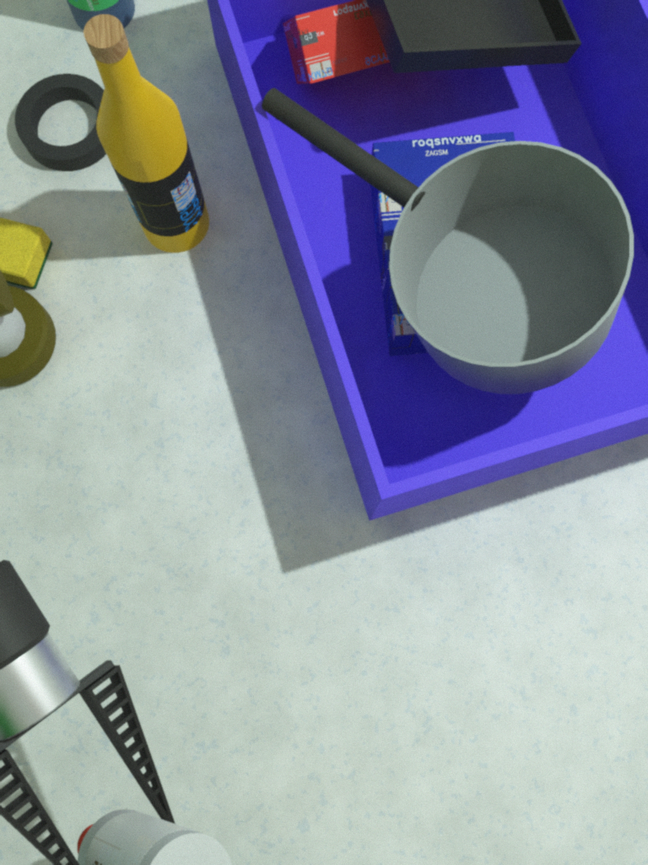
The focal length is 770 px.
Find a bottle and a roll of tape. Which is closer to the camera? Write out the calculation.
Bottle: at (146, 144), depth ≈ 67.9 cm
Roll of tape: at (41, 103), depth ≈ 89.6 cm
Comparison: 67.9 < 89.6
Closer: bottle
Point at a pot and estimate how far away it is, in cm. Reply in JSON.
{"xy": [498, 254], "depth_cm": 76.4}
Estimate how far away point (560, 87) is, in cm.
91.6
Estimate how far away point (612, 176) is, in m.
0.891
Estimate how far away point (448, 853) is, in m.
0.739
